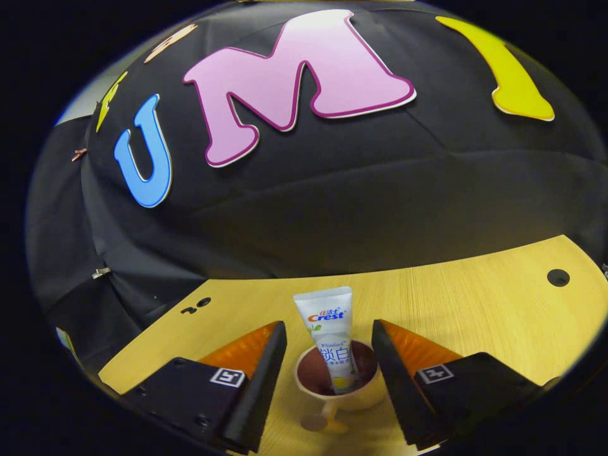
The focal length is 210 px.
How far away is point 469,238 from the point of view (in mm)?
273

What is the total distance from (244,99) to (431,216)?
37.4 centimetres

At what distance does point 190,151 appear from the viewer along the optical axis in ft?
1.112

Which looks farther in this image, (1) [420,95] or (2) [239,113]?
(2) [239,113]

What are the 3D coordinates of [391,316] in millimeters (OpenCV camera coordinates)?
(128, 151, 257)

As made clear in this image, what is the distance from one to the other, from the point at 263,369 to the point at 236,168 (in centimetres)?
34.0

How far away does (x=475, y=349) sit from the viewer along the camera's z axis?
12.7cm

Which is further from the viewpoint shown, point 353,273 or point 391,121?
point 353,273

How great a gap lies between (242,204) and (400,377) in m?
0.380

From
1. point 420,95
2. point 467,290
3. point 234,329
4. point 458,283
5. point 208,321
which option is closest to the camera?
point 420,95

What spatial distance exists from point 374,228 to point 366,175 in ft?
0.347

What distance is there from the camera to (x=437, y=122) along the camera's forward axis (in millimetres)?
200

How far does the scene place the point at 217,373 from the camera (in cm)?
6.3

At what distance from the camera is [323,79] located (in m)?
0.214

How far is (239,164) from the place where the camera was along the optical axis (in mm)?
328

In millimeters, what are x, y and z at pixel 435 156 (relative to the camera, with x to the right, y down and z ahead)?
(183, -119, 228)

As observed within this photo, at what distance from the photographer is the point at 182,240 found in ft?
1.753
